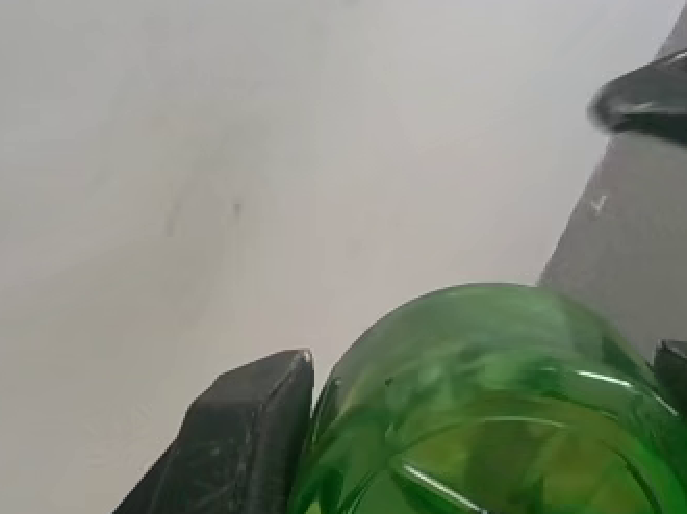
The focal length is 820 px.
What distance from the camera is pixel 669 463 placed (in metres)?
0.073

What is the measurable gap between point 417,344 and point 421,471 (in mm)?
16

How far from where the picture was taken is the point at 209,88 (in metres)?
0.236

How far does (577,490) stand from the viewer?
0.252 feet

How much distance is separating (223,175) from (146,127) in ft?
0.125

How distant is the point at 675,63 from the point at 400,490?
6.4cm

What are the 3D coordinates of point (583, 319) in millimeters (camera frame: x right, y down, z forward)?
(27, 7, 92)

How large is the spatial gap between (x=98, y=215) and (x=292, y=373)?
5.85 inches

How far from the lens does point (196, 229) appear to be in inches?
10.22

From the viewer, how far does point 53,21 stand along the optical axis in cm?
19.1

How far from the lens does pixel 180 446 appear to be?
76 mm

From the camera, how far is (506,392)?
7.5 centimetres

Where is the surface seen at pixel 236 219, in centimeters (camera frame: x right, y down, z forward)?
(-3.4, -1.2, 27.2)

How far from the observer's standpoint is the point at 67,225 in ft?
0.718

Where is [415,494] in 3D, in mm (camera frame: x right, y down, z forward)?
(7, 23, 77)

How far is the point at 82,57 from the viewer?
20.0cm

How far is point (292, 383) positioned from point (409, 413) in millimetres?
17
